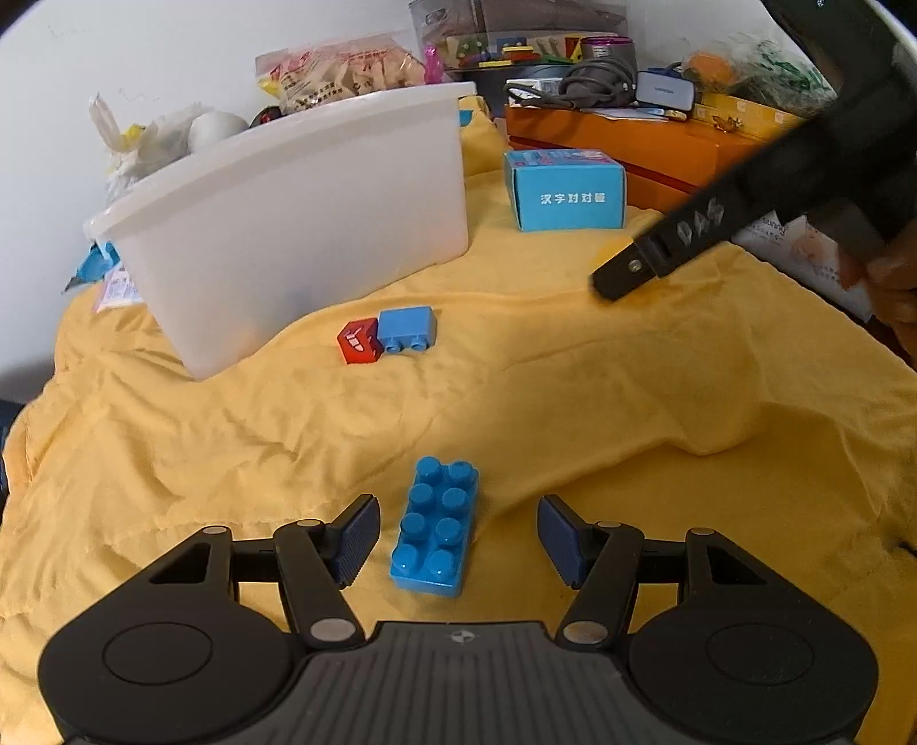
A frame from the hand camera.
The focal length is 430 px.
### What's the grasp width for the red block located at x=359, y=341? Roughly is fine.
about 2 centimeters

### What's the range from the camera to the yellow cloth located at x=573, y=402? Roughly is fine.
about 19 centimeters

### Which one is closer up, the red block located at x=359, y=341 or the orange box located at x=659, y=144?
the red block

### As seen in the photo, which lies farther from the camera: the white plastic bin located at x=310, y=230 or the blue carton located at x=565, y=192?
the blue carton

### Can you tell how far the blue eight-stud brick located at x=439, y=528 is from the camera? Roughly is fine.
about 14 centimeters

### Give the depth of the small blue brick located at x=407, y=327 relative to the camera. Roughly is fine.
about 23 centimeters

